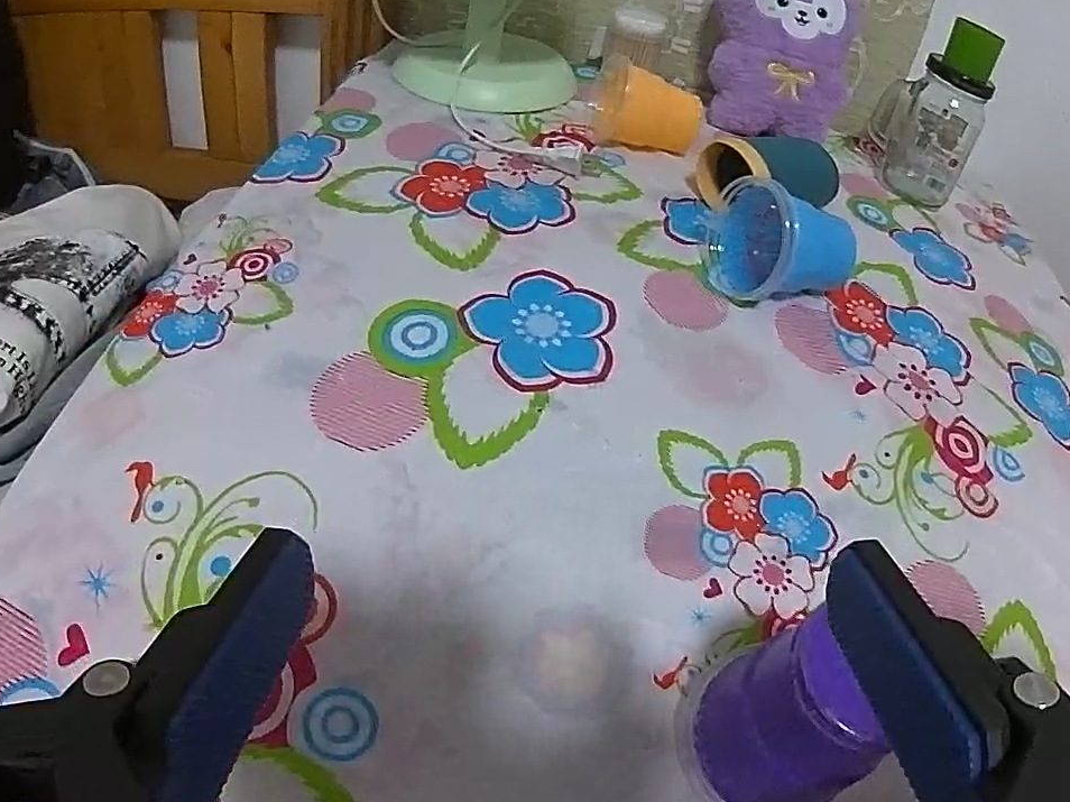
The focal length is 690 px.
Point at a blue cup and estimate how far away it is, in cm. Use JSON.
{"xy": [773, 245], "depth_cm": 42.0}
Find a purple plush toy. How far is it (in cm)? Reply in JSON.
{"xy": [792, 11], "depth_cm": 56.2}
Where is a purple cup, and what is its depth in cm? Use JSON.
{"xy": [785, 730], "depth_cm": 17.5}
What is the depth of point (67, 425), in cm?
26.6
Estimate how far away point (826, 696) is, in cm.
16.6
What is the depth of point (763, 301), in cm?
43.3
